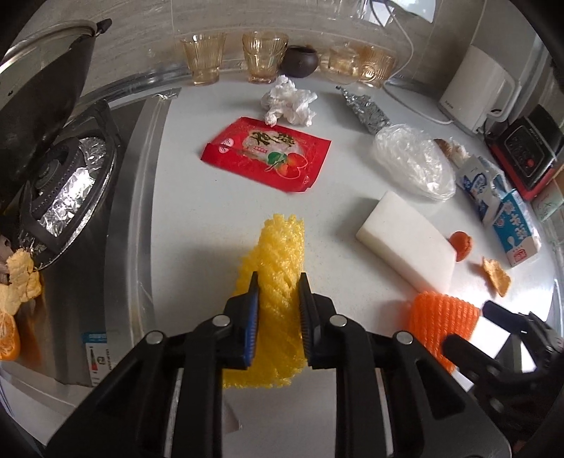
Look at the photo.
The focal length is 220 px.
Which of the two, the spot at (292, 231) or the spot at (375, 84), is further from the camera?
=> the spot at (375, 84)
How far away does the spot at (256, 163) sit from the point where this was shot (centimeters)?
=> 20.3 centimetres
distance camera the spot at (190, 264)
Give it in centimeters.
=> 15.5 centimetres
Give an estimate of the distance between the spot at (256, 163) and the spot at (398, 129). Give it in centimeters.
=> 19.9 centimetres
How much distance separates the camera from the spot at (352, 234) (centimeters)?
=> 18.2 centimetres
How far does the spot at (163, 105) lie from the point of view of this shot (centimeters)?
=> 25.7 centimetres
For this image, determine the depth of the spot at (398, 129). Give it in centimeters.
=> 23.8 centimetres
